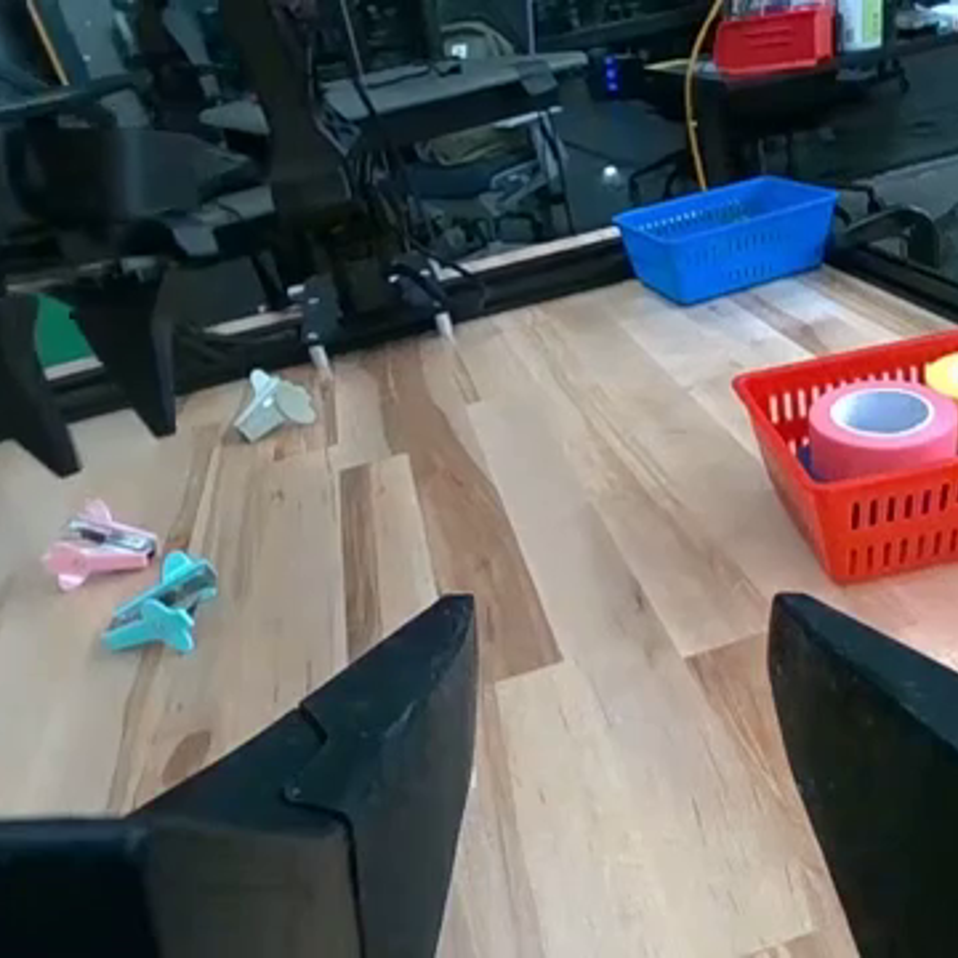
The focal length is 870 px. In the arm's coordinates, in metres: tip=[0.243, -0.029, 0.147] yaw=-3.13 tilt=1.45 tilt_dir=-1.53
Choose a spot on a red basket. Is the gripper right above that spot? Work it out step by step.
Red basket: at (890, 522)
Where the gripper would land: below the image
Error right in the image ≈ 0.100 m
Error up in the image ≈ 0.207 m
Image right, in the arm's axes = (cos(yaw), sin(yaw)) = (cos(-3.13), sin(-3.13)) = (-1.000, -0.012)
Image up, in the arm's axes = (-sin(yaw), cos(yaw)) = (0.012, -1.000)
Move = error right × image right + error up × image up = 0.100 × (-1.000, -0.012) + 0.207 × (0.012, -1.000) = (-0.098, -0.208) m
New position = tip + move = (0.243, -0.029) + (-0.098, -0.208) = (0.145, -0.237) m
Distance to move = √((-0.098)² + (-0.208)²) = 0.230 m
Lined up (within 0.02 m)? 0.230 ≥ 0.02, so no
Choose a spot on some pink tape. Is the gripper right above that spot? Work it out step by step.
Pink tape: at (884, 424)
Where the gripper would land: below the image
Error right in the image ≈ 0.115 m
Error up in the image ≈ 0.253 m
Image right, in the arm's axes = (cos(yaw), sin(yaw)) = (cos(-3.13), sin(-3.13)) = (-1.000, -0.012)
Image up, in the arm's axes = (-sin(yaw), cos(yaw)) = (0.012, -1.000)
Move = error right × image right + error up × image up = 0.115 × (-1.000, -0.012) + 0.253 × (0.012, -1.000) = (-0.112, -0.254) m
New position = tip + move = (0.243, -0.029) + (-0.112, -0.254) = (0.131, -0.283) m
Distance to move = √((-0.112)² + (-0.254)²) = 0.278 m
Lined up (within 0.02 m)? 0.278 ≥ 0.02, so no
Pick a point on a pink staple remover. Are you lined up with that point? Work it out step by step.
Pink staple remover: at (102, 546)
Where the gripper would land: below the image
Error right in the image ≈ -0.289 m
Error up in the image ≈ 0.316 m
Image right, in the arm's axes = (cos(yaw), sin(yaw)) = (cos(-3.13), sin(-3.13)) = (-1.000, -0.012)
Image up, in the arm's axes = (-sin(yaw), cos(yaw)) = (0.012, -1.000)
Move = error right × image right + error up × image up = -0.289 × (-1.000, -0.012) + 0.316 × (0.012, -1.000) = (0.293, -0.313) m
New position = tip + move = (0.243, -0.029) + (0.293, -0.313) = (0.536, -0.342) m
Distance to move = √(0.293² + (-0.313)²) = 0.429 m
Lined up (within 0.02 m)? 0.429 ≥ 0.02, so no
